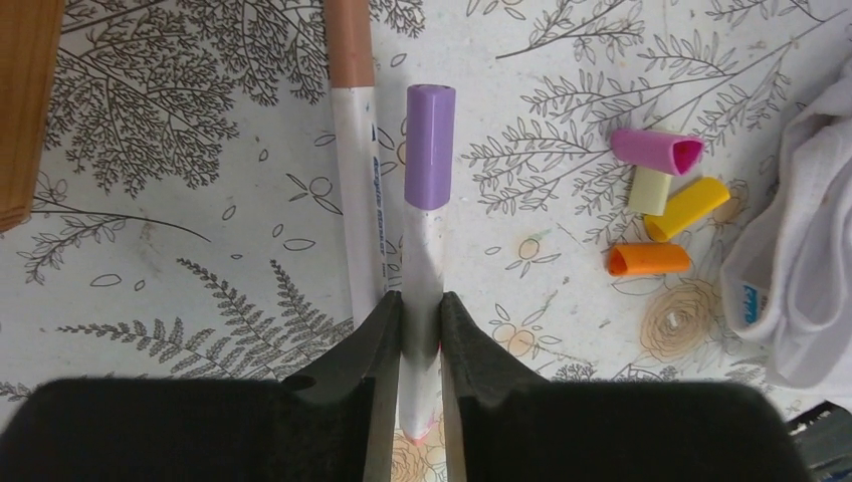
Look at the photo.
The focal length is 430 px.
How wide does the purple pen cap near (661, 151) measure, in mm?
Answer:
12 mm
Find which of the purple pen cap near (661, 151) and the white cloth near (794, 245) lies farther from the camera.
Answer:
the white cloth
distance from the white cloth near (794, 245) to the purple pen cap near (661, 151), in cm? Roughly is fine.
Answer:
8 cm
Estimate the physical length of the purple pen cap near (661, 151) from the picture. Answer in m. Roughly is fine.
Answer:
0.03 m
